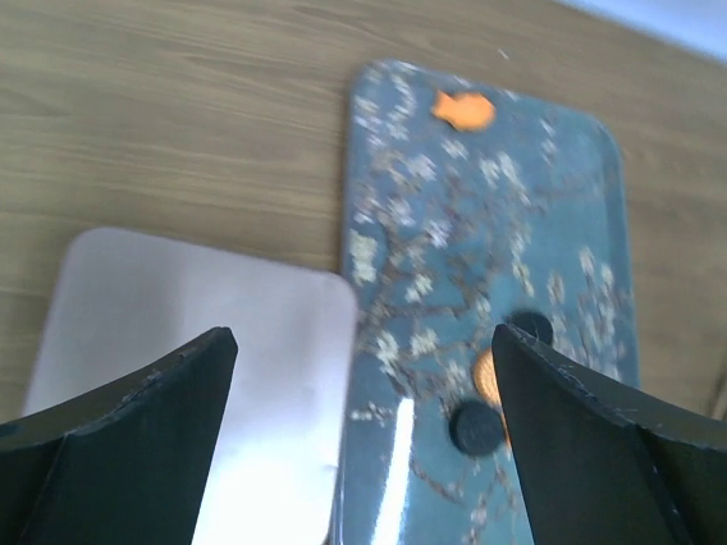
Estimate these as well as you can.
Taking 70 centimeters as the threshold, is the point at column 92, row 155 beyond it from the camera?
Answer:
No.
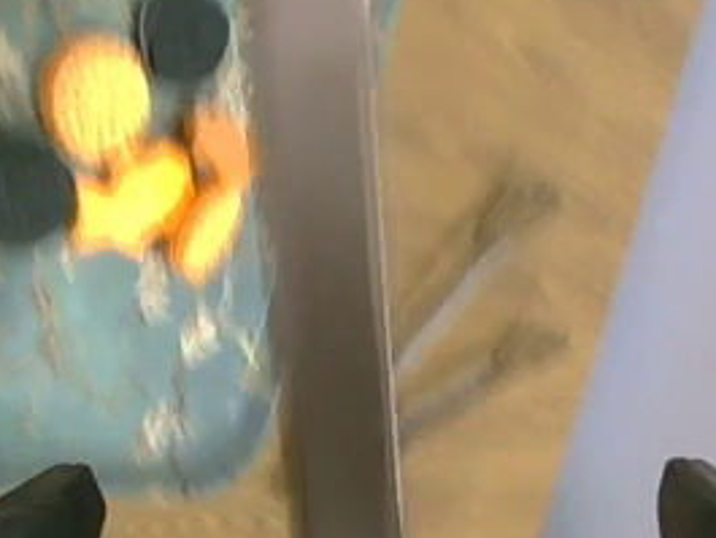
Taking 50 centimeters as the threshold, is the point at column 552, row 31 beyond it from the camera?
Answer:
Yes.
